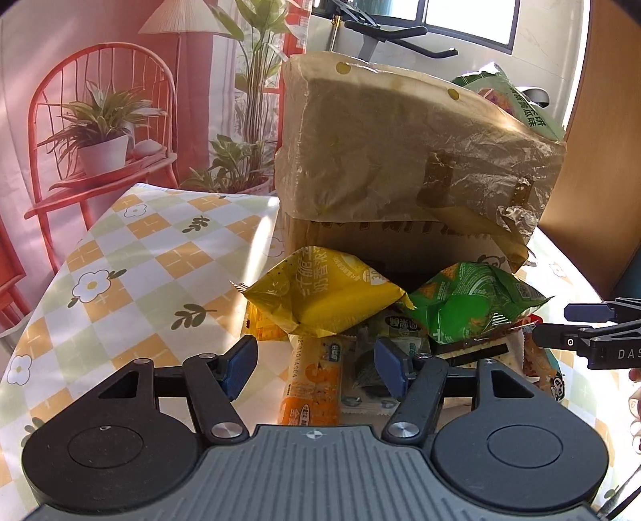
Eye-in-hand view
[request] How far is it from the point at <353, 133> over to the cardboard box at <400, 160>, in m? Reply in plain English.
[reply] Straight line: 0.045 metres.
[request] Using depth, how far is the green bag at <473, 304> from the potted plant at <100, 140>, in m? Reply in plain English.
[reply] About 0.780 metres, straight-line.
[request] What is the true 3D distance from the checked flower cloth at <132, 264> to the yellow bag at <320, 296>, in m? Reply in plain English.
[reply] roughly 0.255 metres
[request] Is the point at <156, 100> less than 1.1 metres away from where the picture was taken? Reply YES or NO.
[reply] YES.
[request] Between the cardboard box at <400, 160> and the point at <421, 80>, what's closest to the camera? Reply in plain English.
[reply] I'd say the point at <421, 80>.
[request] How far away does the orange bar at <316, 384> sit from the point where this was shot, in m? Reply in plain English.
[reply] The orange bar at <316, 384> sits about 0.206 metres away.
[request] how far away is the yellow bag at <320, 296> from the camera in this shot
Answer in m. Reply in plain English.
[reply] The camera is 0.204 metres from the yellow bag at <320, 296>.
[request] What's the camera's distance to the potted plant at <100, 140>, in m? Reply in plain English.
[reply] I'd say 0.523 metres.
